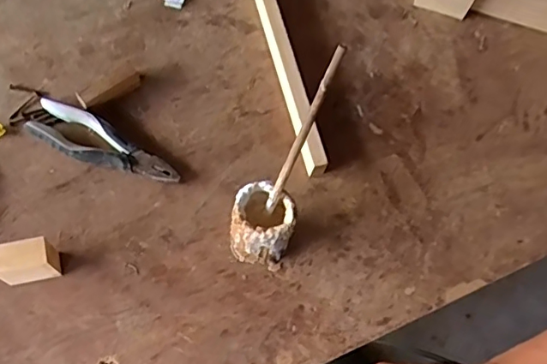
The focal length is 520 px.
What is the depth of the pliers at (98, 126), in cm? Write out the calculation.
Edge pixels: (42, 108), (180, 178)
True size parallel to the image plane ≈ 18.6 cm
Apparent size = √((180 − 42)² + (178 − 108)²) = 155 px
Distance from the camera = focal length × true size ÷ apparent size = 520 × 18.6 ÷ 155 = 62.4 cm
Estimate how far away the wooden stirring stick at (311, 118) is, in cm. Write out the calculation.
Edge pixels: (342, 45), (268, 212)
True size parallel to the image plane ≈ 17.3 cm
Apparent size = √((342 − 268)² + (212 − 45)²) = 183 px
Distance from the camera = focal length × true size ÷ apparent size = 520 × 17.3 ÷ 183 = 49.2 cm
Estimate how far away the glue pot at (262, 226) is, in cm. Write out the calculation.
Edge pixels: (269, 180), (269, 270)
True size parallel to the image plane ≈ 9.8 cm
Apparent size = 270 − 180 = 90 px
Distance from the camera = focal length × true size ÷ apparent size = 520 × 9.8 ÷ 90 = 56.6 cm
